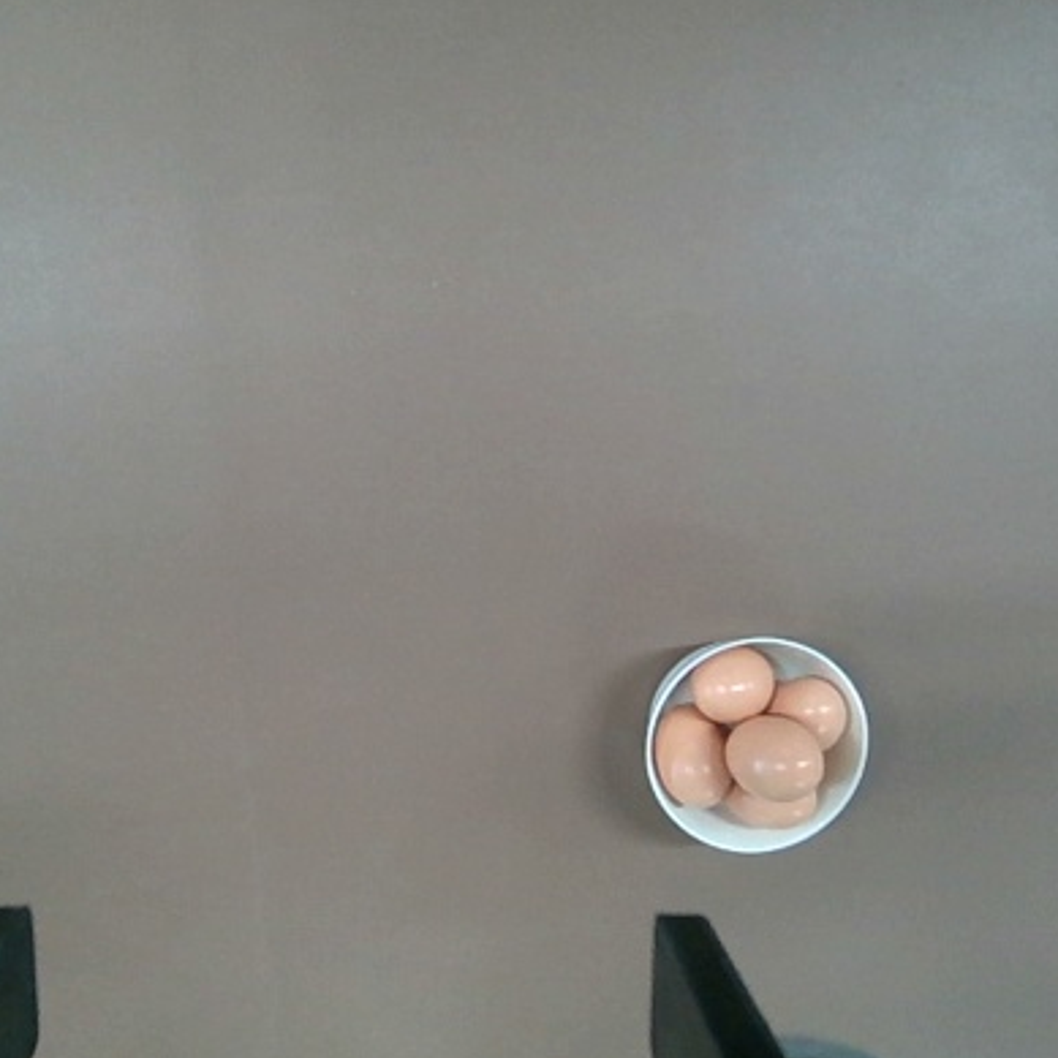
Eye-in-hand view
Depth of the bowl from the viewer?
0.574 metres
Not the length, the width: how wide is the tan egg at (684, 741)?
0.034 metres
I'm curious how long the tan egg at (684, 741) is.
0.054 metres
